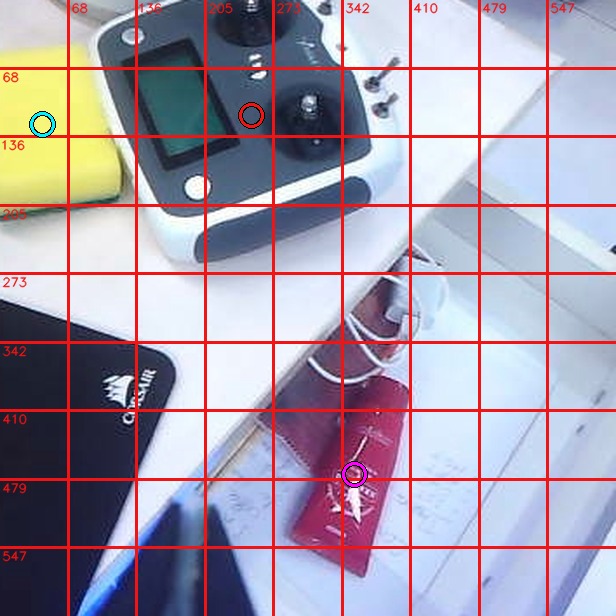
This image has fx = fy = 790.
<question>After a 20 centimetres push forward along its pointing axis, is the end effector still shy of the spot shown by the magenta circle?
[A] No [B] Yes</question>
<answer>B</answer>
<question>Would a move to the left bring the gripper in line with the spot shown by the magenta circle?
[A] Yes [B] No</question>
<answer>B</answer>
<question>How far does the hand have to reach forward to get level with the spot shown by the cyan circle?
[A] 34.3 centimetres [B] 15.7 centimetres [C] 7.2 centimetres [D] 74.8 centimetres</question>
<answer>A</answer>
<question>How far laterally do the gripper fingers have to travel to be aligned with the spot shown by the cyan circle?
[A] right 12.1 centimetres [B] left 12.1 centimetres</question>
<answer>B</answer>
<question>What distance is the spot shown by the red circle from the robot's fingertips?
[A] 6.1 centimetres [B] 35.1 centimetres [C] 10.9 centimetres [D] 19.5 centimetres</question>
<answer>B</answer>
